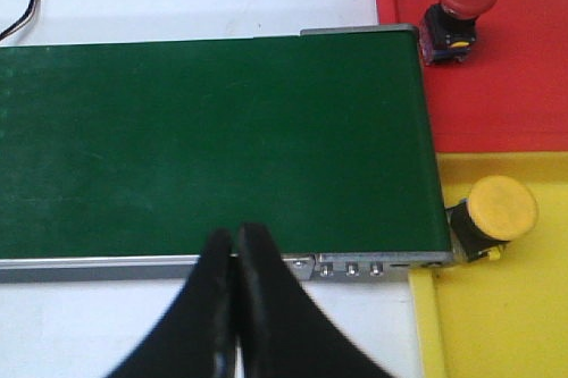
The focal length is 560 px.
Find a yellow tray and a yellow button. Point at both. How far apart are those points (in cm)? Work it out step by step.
Yellow tray: at (509, 327), depth ≈ 35.7 cm
Yellow button: at (501, 204), depth ≈ 31.5 cm
Gap across the image ≈ 8.7 cm
Depth gap = 35.7 − 31.5 = 4.2 cm
Total distance = √(gap across the image² + depth gap²) = √(8.7² + 4.2²) = 9.7 cm
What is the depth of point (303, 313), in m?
0.079
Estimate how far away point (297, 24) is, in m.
0.466
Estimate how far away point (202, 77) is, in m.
0.369
